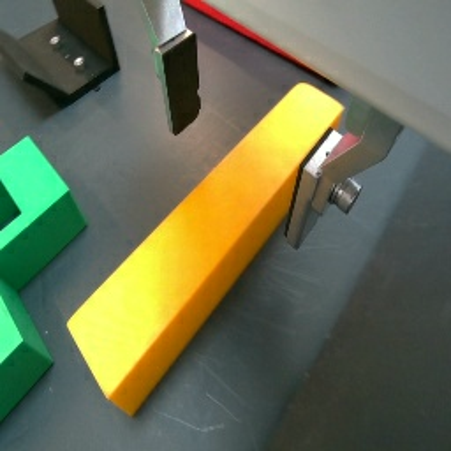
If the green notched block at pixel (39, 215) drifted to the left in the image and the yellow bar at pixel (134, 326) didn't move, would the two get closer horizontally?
No.

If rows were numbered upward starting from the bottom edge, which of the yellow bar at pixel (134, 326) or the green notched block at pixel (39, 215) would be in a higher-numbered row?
The green notched block.

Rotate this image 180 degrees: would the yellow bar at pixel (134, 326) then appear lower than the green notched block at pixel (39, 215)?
No.

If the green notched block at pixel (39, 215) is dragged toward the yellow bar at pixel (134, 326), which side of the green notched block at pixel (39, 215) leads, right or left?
Right.

